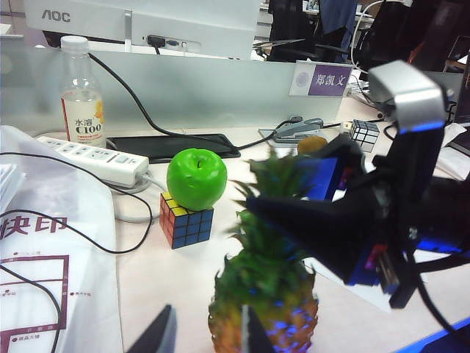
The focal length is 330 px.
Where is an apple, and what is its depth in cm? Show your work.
Pixel: (196, 174)
Opposite edges: (196, 148), (196, 210)
Span in the image = 210 - 148 = 62 px
Physical span: about 8.0 cm
Distance = focal length * physical span / span in the image = 330 * 8.0 / 62 = 42.6 cm
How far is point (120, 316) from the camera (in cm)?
36.3
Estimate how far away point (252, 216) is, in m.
0.24
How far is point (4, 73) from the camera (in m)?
0.58
